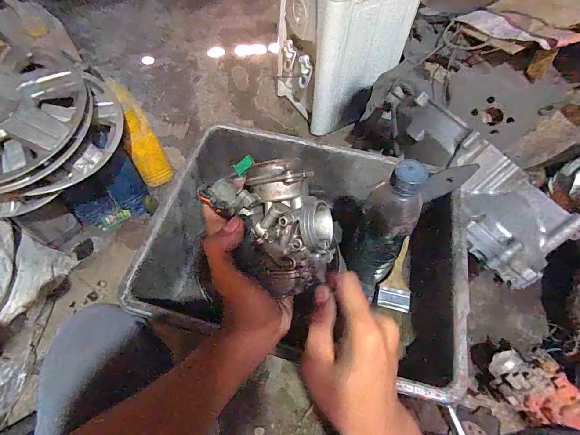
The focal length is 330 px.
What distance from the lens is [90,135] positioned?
700 millimetres

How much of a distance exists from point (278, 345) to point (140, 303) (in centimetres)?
16.0

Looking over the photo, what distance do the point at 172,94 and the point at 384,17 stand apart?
0.783 m

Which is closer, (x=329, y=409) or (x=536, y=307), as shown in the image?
(x=329, y=409)

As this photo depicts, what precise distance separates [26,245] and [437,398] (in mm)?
944

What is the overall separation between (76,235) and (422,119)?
3.016ft

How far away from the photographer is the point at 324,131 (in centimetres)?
113.5

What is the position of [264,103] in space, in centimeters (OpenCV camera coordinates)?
(-10.0, -42.7, 122.2)

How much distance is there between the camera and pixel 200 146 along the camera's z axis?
467mm

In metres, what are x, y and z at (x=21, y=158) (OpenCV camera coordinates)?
(-0.517, -0.114, 0.602)

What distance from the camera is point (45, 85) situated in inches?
24.38

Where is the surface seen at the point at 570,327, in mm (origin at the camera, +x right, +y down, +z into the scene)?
(638, 251, 789)

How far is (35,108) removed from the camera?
1.992 ft

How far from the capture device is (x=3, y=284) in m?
0.720

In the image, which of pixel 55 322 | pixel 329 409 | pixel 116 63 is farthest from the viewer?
pixel 116 63

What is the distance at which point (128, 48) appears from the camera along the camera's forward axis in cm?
139.3

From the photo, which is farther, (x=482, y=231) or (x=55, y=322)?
(x=55, y=322)

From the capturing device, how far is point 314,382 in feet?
0.819

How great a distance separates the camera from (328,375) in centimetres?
24.7

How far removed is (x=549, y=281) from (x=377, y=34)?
803 mm

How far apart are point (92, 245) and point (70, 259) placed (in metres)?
0.063

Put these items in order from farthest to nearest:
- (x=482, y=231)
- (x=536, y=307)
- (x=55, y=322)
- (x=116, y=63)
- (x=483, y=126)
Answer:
(x=116, y=63), (x=483, y=126), (x=536, y=307), (x=55, y=322), (x=482, y=231)

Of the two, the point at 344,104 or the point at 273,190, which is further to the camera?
the point at 344,104
